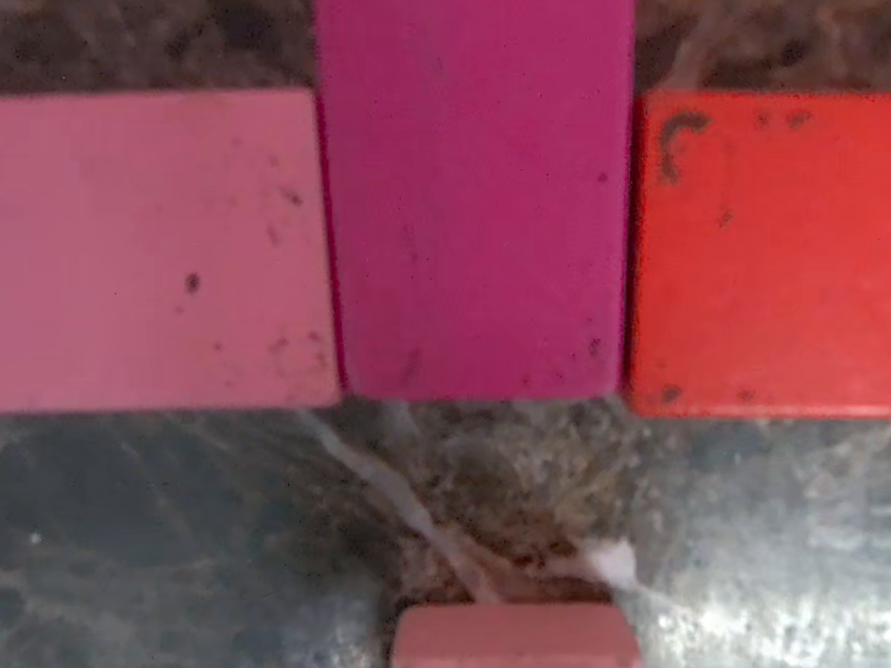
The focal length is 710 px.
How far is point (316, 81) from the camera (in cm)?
7.8
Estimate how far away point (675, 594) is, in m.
0.10
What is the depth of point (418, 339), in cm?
7.1
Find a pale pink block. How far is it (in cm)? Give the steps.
Location: (53, 249)
Endpoints: (2, 98), (9, 410)
Size in the image = sqrt((9 - 2)**2 + (410 - 98)**2) = 312 px
Physical size ~ 2.9 cm
Depth = focal length * physical size / size in the image = 710 * 2.9 / 312 = 6.6 cm
